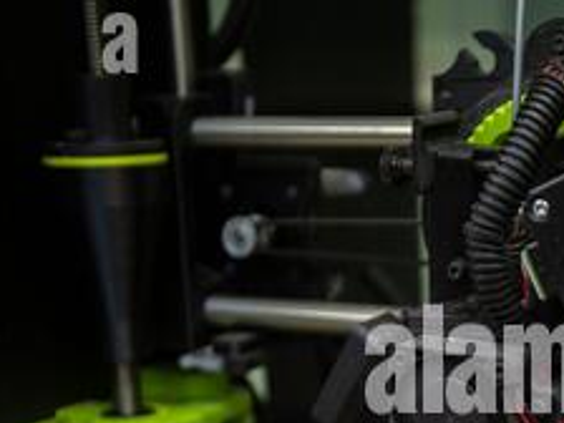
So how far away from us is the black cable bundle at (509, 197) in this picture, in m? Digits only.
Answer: 0.412
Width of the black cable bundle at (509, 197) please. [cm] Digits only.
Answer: 1.0
